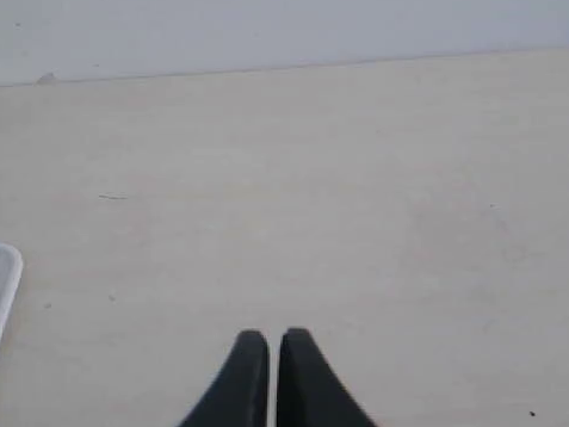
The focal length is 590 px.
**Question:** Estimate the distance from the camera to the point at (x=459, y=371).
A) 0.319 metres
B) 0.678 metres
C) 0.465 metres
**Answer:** A) 0.319 metres

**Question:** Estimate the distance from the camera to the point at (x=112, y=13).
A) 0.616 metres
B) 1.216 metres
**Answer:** A) 0.616 metres

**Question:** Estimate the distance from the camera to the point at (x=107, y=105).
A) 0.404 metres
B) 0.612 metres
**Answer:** B) 0.612 metres

